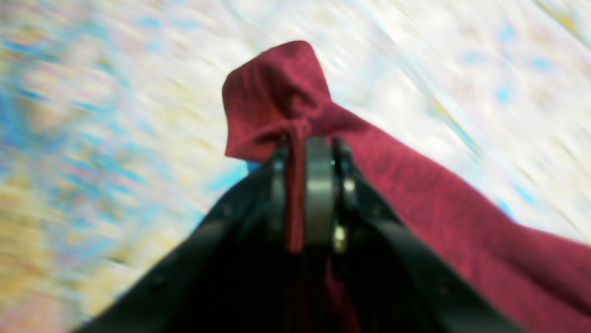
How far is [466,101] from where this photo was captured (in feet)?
0.647

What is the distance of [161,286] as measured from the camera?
0.200ft

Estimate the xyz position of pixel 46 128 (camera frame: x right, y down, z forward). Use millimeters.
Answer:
(-183, -28, 252)

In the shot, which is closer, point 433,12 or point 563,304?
point 563,304

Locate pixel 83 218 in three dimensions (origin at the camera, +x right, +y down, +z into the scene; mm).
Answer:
(-136, 34, 216)

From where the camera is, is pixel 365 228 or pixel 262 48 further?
pixel 262 48

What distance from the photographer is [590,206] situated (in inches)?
6.37

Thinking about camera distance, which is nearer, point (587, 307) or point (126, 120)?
point (587, 307)

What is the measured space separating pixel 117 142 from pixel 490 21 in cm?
26.5

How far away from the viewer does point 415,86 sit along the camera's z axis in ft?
0.683

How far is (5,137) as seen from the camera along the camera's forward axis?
256mm

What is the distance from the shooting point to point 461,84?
20.2 centimetres

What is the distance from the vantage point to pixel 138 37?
10.68 inches

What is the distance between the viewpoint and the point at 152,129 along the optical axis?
234mm

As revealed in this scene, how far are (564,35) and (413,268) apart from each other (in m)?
0.226

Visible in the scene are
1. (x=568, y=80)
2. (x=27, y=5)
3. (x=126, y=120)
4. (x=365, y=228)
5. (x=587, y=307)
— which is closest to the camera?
(x=365, y=228)

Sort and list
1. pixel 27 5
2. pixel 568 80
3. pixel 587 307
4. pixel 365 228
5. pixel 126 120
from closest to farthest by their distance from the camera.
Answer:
pixel 365 228 < pixel 587 307 < pixel 568 80 < pixel 126 120 < pixel 27 5

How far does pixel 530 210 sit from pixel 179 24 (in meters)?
0.274

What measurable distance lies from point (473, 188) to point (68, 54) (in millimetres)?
314

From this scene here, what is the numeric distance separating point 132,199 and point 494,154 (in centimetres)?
22.1

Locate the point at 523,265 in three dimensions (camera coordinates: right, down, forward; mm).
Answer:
(106, 46, 146)

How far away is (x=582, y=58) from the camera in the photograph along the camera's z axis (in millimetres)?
194

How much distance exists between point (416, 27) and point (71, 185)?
0.257m
